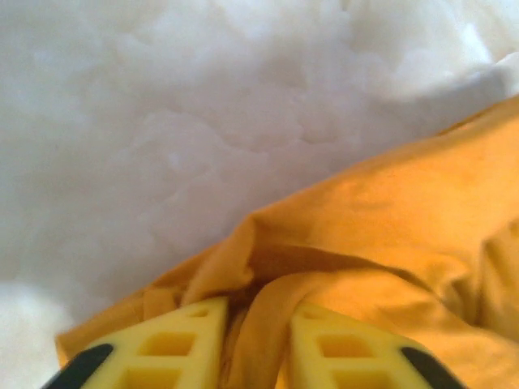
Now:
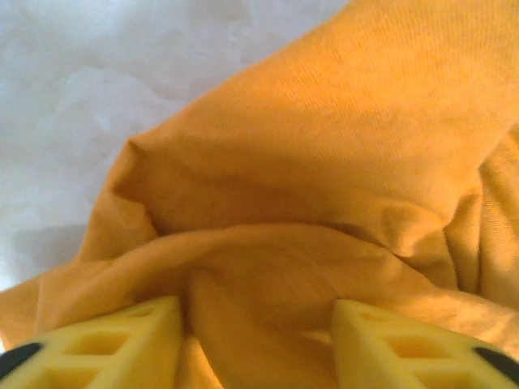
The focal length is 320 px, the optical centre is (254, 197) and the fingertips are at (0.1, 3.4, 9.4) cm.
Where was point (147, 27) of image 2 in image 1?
[223, 82]
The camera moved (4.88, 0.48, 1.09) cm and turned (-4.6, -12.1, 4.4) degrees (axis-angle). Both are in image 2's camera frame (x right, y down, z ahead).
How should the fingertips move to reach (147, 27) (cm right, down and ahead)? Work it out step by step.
In image 1: (223, 82)
Lens distortion: small
Corrected for the turn = (223, 82) rotated by (4.6, 12.1, -4.4) degrees = (281, 52)
Parallax in x = 281 - 147 = 134 px
Pixels from centre = 281 - 254 = 27 px
Depth = (focal length * move right - pixels from centre * move ahead) / parallax = (320 * 4.88 - 27 * 1.09) / 134 = (1561.6 - 29.43) / 134 = 1532.17 / 134 = 11.4 cm
Right of the camera = (x - centre x) * depth / focal length = (147 - 254) * 11.4 / 320 = -3.8 cm
Down from the camera = (y - centre y) * depth / focal length = (27 - 197) * 11.4 / 320 = -6.1 cm
From the fingertips = (right, down, depth) - fingertips = (-3.8, -6.1, 11.4) - (0.1, 3.4, 9.4) = (-3.9, -9.5, 2.0) cm
Is that point where the fingertips would close? no
